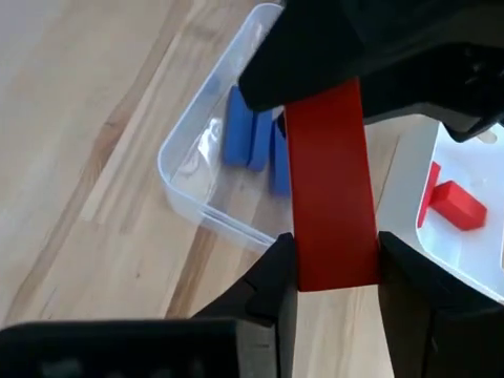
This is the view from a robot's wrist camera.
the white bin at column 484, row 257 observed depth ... 38.2 cm.
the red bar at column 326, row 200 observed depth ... 10.1 cm.
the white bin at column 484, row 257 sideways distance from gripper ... 19.4 cm right.
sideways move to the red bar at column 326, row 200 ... 0.3 cm left.
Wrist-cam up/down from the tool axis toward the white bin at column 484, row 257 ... Down.
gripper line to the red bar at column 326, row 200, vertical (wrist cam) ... 1.7 cm up.
